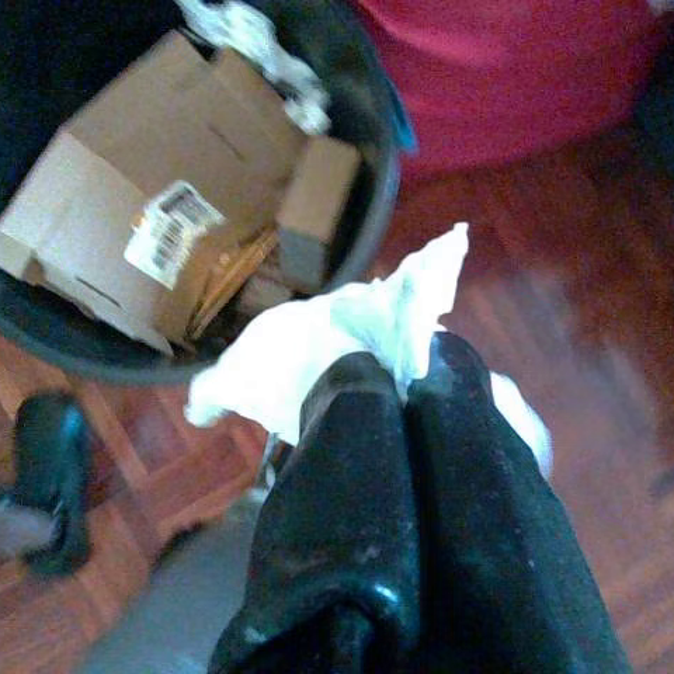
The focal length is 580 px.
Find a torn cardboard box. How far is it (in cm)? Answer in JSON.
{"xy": [173, 169], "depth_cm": 48.0}
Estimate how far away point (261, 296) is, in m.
0.539
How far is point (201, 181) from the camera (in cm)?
49.1
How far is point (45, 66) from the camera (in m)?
0.417
